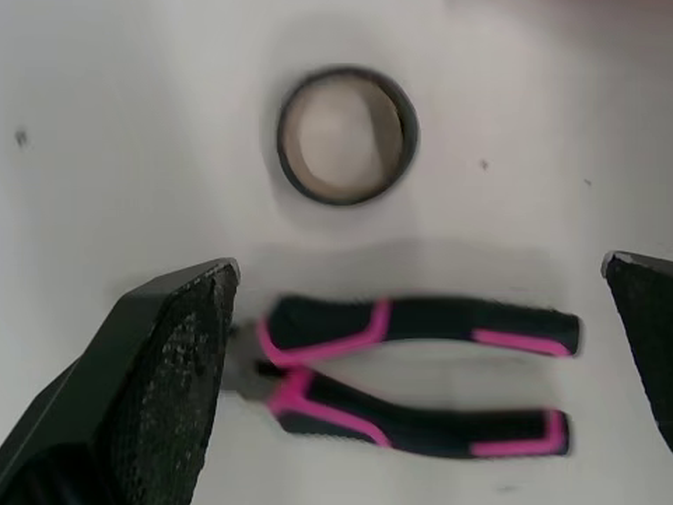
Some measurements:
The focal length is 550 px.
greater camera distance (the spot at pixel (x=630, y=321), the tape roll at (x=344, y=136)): the tape roll at (x=344, y=136)
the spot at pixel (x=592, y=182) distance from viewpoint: 14.8 centimetres
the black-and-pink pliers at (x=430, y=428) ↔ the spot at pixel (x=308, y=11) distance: 12.3 centimetres
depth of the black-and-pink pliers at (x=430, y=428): 15.9 centimetres
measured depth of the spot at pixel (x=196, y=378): 8.3 centimetres
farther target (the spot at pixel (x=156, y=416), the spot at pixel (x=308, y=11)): the spot at pixel (x=308, y=11)
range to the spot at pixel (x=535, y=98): 14.5 centimetres
